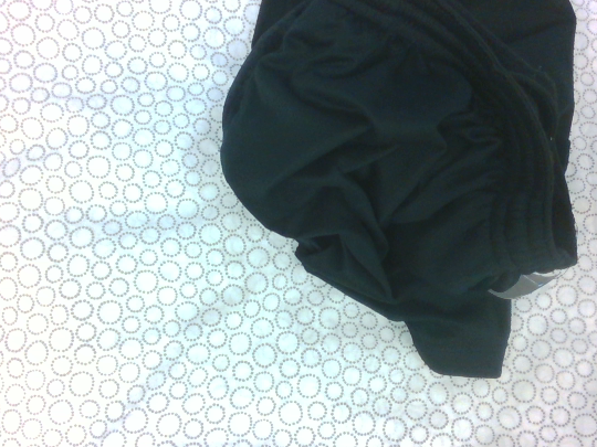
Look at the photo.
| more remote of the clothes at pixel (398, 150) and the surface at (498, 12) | The surface at (498, 12) |
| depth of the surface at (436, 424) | 49.6 cm |
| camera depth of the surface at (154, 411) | 49.0 cm |
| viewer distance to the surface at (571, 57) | 51.7 cm |
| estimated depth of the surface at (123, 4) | 51.8 cm |
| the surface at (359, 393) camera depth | 49.8 cm |
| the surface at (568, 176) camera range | 52.3 cm |
